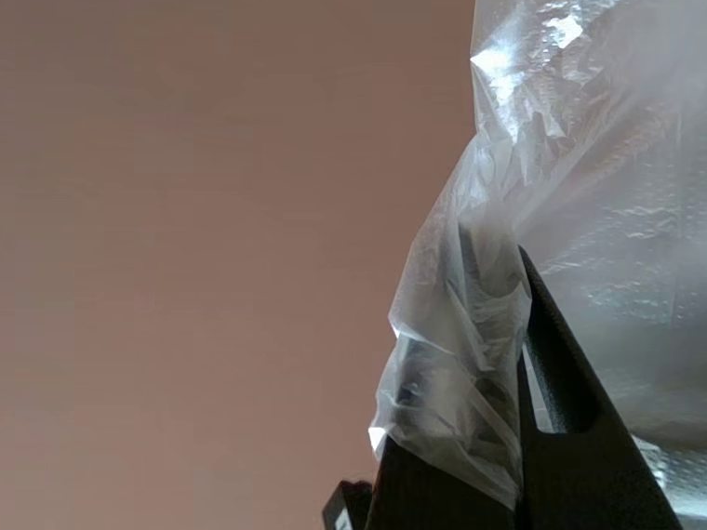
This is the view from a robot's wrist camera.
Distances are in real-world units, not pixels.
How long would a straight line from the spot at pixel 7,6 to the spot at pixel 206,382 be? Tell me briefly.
Looks like 0.541m.

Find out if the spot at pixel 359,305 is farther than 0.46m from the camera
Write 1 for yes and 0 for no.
1

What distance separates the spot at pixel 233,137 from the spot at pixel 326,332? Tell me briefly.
My estimate is 0.292m.

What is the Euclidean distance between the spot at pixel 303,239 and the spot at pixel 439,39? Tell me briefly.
Estimated: 0.329m.

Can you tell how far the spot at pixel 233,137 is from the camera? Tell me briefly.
The spot at pixel 233,137 sits about 0.824m away.

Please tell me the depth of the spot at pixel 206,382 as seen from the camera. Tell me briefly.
Close to 0.874m.

